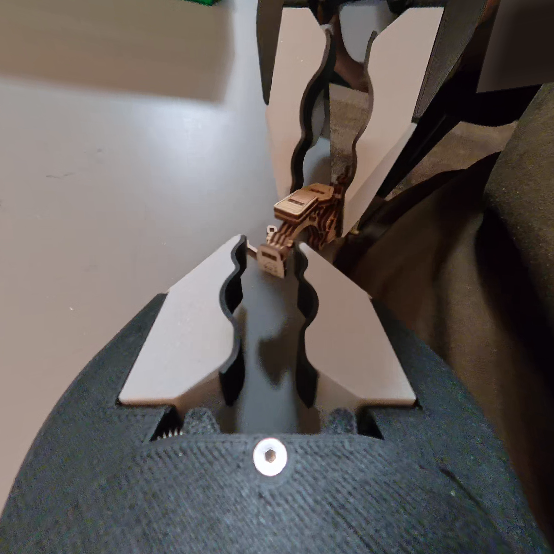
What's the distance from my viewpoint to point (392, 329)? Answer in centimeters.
8.3 centimeters
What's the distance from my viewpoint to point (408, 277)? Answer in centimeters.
18.4 centimeters
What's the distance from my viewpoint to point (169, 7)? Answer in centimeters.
24.1 centimeters
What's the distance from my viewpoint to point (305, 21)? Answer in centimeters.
12.3 centimeters
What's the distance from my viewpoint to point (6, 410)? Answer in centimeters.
12.1 centimeters
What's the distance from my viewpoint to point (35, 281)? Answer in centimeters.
14.1 centimeters
